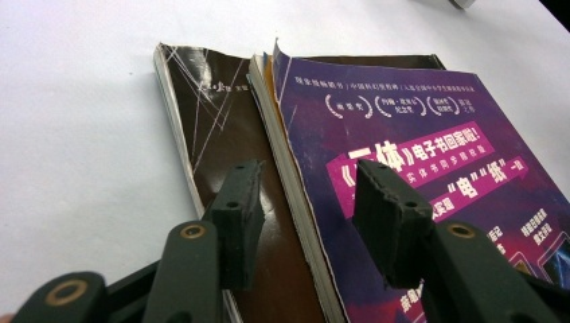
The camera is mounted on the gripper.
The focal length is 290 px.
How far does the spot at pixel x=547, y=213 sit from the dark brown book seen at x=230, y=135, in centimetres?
~18.7 centimetres

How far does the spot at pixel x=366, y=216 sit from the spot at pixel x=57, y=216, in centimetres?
~9.8 centimetres

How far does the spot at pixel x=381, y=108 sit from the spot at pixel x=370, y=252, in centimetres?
~9.2 centimetres

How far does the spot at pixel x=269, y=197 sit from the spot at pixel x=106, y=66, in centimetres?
~9.1 centimetres

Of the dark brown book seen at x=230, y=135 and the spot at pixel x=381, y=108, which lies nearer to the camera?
the dark brown book seen at x=230, y=135

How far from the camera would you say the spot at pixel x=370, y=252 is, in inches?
~3.7 inches

